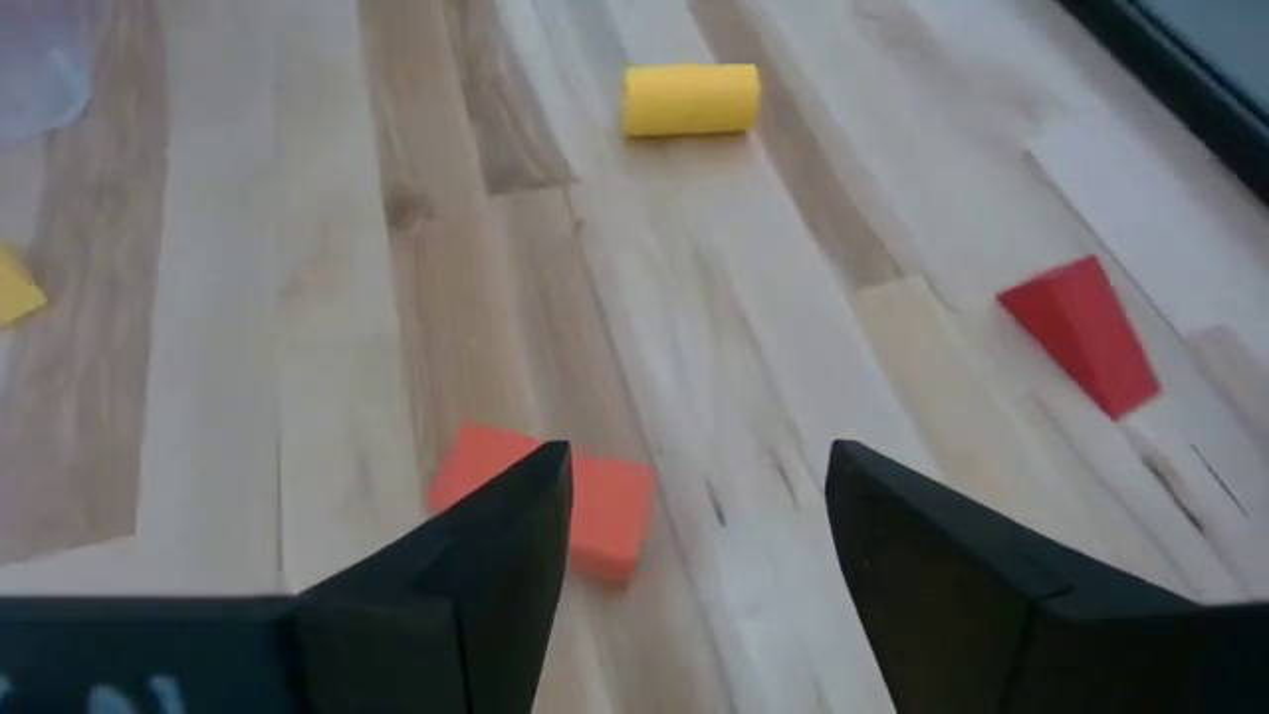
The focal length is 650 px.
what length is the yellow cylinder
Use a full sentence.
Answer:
Measured end to end, the yellow cylinder is approximately 0.062 m.
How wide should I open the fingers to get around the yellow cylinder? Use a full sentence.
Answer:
The yellow cylinder is approximately 0.030 m in width.
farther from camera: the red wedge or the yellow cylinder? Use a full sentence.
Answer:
Ranking the red wedge and the yellow cylinder by depth, the farther comes out as the yellow cylinder.
